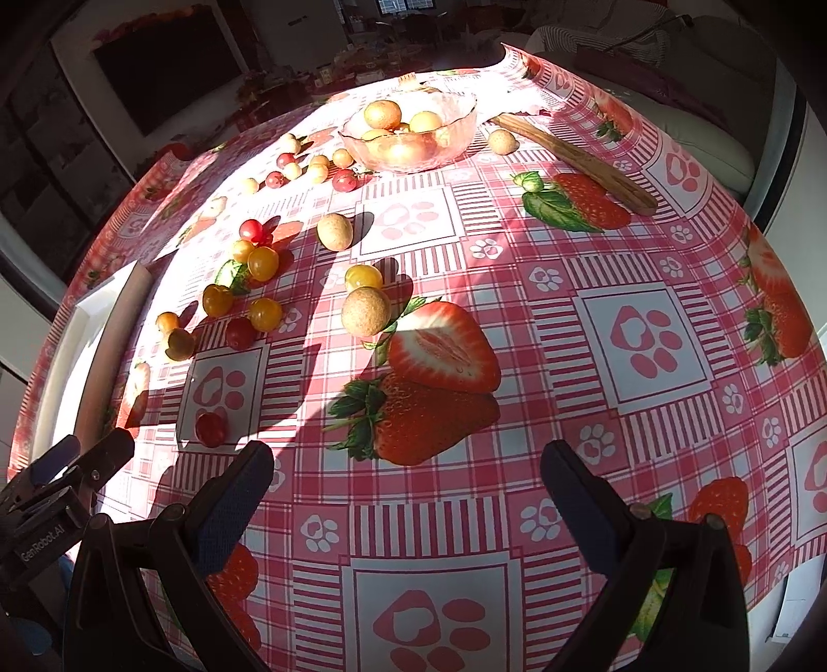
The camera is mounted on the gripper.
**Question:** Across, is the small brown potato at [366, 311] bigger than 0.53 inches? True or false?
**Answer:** true

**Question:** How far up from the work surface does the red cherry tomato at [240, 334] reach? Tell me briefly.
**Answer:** The red cherry tomato at [240, 334] stands 0.6 inches high.

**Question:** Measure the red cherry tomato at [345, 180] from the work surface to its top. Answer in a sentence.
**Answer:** The red cherry tomato at [345, 180] rises 0.7 inches from the work surface.

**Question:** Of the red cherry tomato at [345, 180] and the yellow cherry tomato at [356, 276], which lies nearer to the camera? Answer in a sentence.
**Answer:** In this photo, of the red cherry tomato at [345, 180] and the yellow cherry tomato at [356, 276], the one closer to the camera is the yellow cherry tomato.

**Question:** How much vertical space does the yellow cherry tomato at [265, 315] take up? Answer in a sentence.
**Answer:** The yellow cherry tomato at [265, 315] rises 0.7 inches from the work surface.

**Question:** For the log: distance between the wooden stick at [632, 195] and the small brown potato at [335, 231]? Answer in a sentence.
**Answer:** Measured point to point, the wooden stick at [632, 195] and the small brown potato at [335, 231] are 8.8 inches apart.

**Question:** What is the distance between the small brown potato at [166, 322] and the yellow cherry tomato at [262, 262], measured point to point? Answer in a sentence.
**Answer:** The direct distance between the small brown potato at [166, 322] and the yellow cherry tomato at [262, 262] works out to 4.0 inches.

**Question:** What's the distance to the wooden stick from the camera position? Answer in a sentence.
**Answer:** Looking through the camera, the wooden stick is about 6.9 inches away.

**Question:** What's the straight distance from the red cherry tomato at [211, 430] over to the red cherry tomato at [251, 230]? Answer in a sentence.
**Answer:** The red cherry tomato at [211, 430] and the red cherry tomato at [251, 230] sit about 6.8 inches from each other.

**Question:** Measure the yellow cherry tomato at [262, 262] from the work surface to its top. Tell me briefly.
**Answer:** The yellow cherry tomato at [262, 262] stands 0.8 inches high.

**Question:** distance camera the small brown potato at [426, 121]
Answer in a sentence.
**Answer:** The depth at the small brown potato at [426, 121] is 9.6 inches.

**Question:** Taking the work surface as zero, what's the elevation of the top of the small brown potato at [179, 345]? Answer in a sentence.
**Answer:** Measured up from the work surface, the highest point of the small brown potato at [179, 345] is at 0.9 inches.

